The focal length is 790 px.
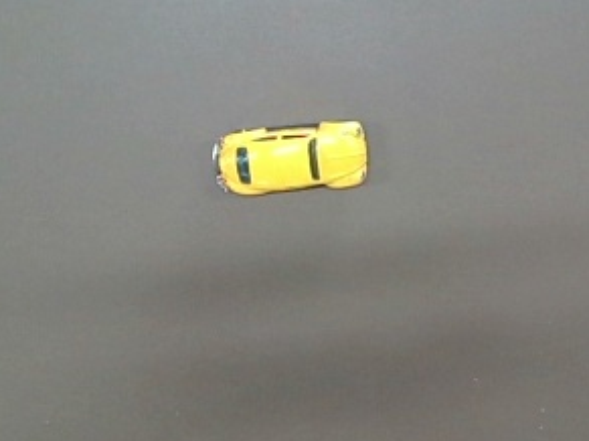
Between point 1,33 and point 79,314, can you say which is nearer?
point 1,33

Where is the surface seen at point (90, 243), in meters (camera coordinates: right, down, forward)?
(-0.152, 0.018, 0.602)

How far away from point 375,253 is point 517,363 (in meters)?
0.145

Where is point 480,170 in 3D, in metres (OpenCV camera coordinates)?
(0.139, -0.037, 0.577)

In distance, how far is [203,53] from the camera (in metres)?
0.569

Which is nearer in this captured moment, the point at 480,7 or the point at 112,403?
the point at 480,7

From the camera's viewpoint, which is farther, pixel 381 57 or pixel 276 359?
pixel 276 359

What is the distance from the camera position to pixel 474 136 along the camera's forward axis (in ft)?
1.877

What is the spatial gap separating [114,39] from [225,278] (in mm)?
191

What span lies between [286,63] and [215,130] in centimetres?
7.1

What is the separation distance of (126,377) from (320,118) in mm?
252

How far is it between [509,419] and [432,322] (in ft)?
0.345

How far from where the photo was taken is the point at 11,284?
611 mm

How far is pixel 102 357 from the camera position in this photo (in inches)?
24.42

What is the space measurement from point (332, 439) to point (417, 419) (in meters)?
0.070

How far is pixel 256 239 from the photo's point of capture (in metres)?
0.596

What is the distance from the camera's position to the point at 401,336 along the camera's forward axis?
0.606 meters

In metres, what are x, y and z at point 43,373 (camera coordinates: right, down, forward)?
(-0.194, 0.119, 0.625)

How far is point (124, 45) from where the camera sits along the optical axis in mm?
570

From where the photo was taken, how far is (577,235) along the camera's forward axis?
1.914 ft

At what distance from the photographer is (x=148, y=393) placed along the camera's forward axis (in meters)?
0.625
